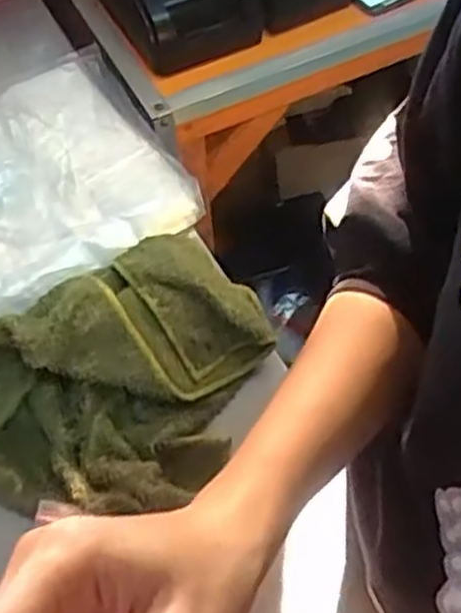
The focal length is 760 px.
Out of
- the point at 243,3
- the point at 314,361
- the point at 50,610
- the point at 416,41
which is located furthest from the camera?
the point at 416,41

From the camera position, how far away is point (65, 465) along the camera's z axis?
0.522m

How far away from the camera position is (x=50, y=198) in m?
0.627

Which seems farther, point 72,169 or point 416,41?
point 416,41

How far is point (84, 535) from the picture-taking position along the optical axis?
0.871ft

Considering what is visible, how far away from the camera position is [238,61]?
2.502 ft

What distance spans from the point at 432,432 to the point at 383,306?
0.238 feet

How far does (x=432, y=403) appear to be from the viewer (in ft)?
1.098

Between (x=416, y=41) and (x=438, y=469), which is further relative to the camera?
(x=416, y=41)

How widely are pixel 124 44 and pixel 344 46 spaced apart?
24.4 cm

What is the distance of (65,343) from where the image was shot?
0.531 meters

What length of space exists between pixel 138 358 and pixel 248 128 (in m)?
0.348

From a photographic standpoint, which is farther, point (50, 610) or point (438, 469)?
point (438, 469)

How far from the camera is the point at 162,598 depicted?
264 mm

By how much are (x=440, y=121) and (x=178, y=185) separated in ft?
1.144

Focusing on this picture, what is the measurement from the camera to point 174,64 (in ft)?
2.450

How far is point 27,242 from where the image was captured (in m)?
0.614

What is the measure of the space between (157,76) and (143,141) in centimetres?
12.5

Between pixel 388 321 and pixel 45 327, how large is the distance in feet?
0.806

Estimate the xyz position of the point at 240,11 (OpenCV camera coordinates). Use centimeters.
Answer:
(0.9, -30.1, 74.2)

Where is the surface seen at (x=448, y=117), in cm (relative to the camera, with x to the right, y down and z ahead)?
(9.4, -8.2, 31.7)

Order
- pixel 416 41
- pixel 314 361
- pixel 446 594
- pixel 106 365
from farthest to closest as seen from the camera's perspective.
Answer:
pixel 416 41
pixel 106 365
pixel 314 361
pixel 446 594

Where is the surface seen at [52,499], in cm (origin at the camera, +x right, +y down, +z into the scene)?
(-10.9, 11.5, 51.4)
